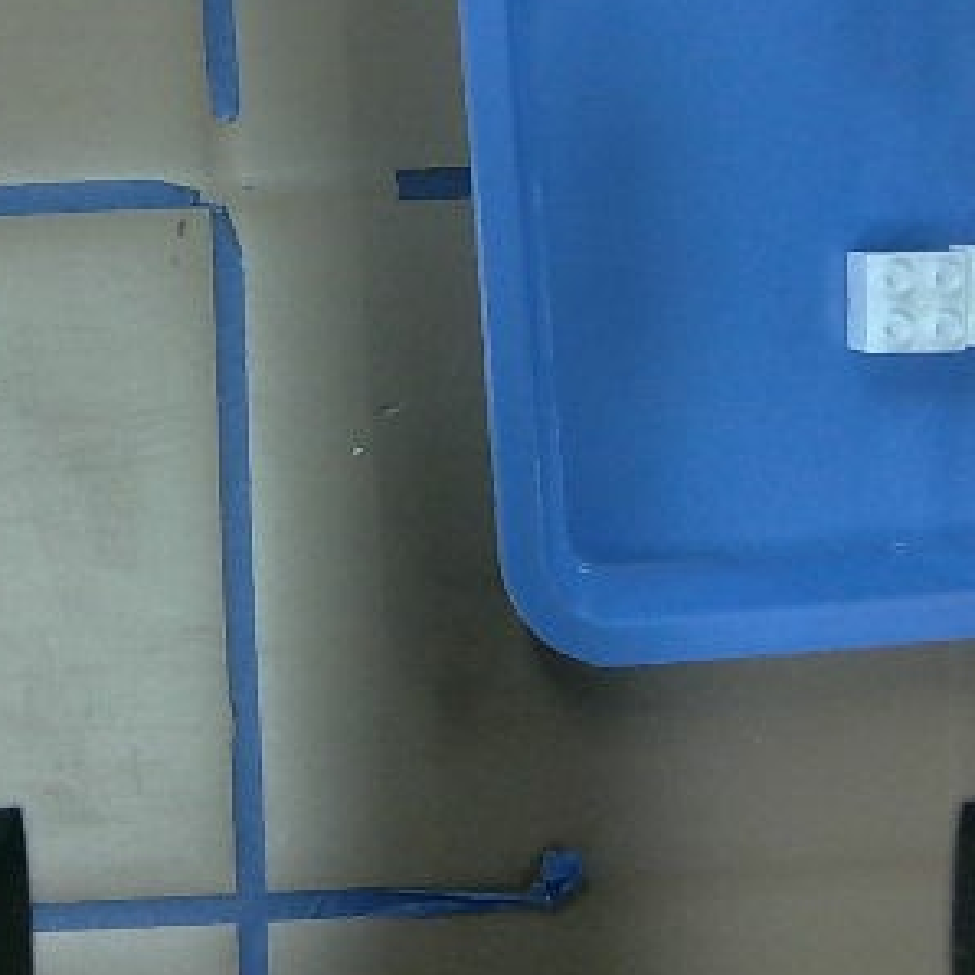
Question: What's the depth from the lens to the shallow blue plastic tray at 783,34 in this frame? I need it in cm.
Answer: 49.9 centimetres

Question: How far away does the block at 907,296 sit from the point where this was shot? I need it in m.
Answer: 0.485 metres

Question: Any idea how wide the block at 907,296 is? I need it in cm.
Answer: 3.7 centimetres

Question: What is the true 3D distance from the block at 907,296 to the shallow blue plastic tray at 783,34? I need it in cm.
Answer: 9.4 centimetres

